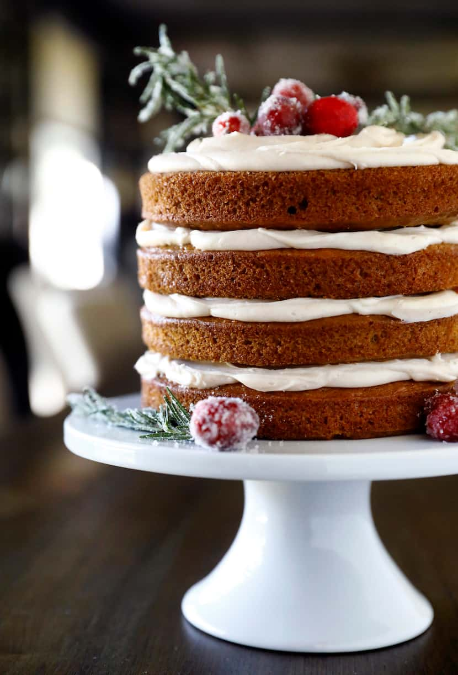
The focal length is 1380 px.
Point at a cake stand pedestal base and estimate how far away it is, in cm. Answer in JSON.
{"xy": [308, 575], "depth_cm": 61.2}
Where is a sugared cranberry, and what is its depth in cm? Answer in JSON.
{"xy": [223, 423], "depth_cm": 53.9}
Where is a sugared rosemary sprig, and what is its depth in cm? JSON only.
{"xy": [181, 90], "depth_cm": 64.5}
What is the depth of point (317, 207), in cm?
56.8
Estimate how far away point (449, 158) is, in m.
0.586
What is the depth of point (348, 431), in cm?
58.0
